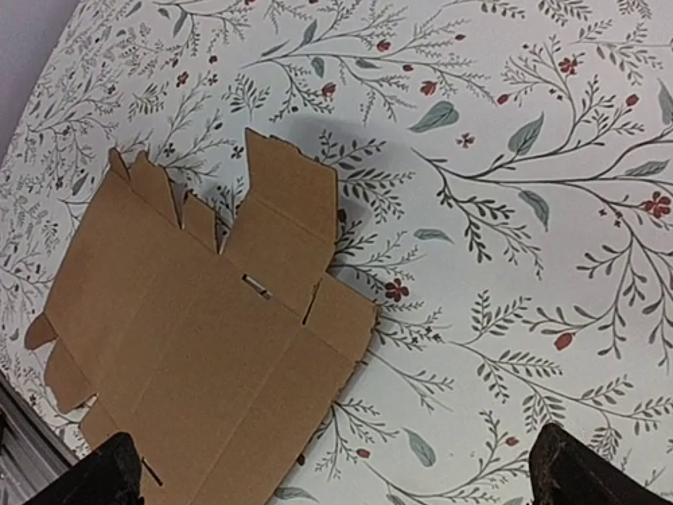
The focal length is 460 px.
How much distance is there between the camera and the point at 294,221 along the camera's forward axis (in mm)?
299

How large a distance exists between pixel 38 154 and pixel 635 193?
65.5 cm

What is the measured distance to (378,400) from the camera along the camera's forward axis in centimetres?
26.1

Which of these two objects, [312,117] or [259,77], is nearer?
[312,117]

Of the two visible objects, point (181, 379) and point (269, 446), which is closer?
point (269, 446)

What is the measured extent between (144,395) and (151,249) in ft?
0.400

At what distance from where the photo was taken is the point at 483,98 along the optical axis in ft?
0.901

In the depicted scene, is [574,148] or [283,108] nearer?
[574,148]

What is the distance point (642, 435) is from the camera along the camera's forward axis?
0.632 ft

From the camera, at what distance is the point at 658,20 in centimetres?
22.9

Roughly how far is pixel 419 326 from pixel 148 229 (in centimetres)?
24.9

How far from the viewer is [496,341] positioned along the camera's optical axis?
0.789 ft

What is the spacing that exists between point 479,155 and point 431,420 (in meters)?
0.160

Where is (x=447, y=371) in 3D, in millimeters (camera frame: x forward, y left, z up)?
(248, -62, -67)

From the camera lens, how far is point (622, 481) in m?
0.066

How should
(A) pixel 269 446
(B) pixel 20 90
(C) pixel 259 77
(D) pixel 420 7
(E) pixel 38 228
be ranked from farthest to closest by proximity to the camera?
1. (B) pixel 20 90
2. (E) pixel 38 228
3. (C) pixel 259 77
4. (D) pixel 420 7
5. (A) pixel 269 446

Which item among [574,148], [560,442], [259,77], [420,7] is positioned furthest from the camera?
[259,77]

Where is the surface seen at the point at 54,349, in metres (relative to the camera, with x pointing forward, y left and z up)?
(0.397, 0.283, -0.102)

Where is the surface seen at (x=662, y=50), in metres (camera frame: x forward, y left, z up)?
(0.226, -0.214, 0.127)

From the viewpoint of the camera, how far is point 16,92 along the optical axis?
605 mm

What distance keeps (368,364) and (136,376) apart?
20.1cm

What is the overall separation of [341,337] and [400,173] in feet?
0.359

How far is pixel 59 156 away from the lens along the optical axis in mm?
489
